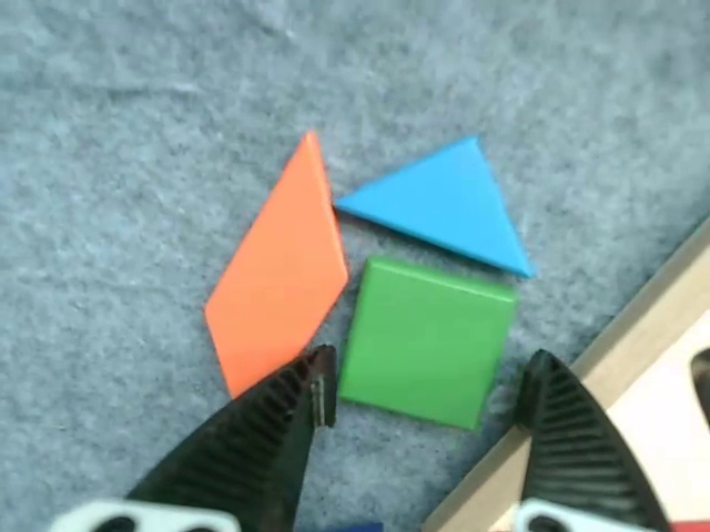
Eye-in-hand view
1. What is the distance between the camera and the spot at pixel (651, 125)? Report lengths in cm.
11
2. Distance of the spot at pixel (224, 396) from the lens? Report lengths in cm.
13
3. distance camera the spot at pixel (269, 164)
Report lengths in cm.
12
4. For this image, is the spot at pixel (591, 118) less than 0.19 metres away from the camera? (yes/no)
Yes.
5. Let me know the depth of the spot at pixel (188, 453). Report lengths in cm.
9
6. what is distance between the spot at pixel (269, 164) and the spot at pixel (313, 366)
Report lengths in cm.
5
